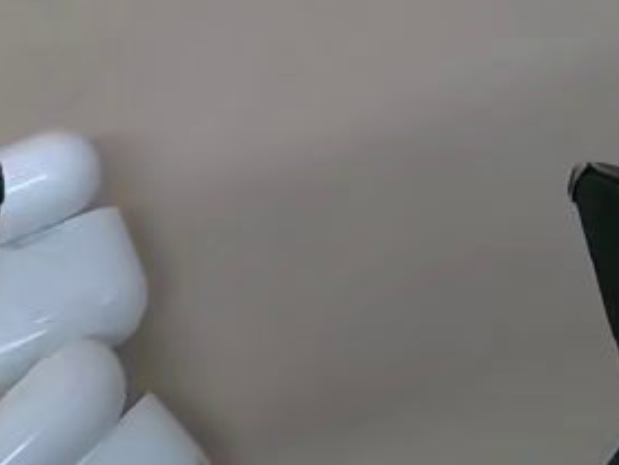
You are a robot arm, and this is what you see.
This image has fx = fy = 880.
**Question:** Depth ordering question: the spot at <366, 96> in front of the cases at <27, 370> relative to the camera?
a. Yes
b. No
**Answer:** b

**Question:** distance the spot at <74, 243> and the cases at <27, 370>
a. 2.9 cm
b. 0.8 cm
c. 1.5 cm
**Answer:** a

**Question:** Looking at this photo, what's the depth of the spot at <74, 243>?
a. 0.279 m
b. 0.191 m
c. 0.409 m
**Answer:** b

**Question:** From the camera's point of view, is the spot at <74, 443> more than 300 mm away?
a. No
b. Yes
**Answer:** a

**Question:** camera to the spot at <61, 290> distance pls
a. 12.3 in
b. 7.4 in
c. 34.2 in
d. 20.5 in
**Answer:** b

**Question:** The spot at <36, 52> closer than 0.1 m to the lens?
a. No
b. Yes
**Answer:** a

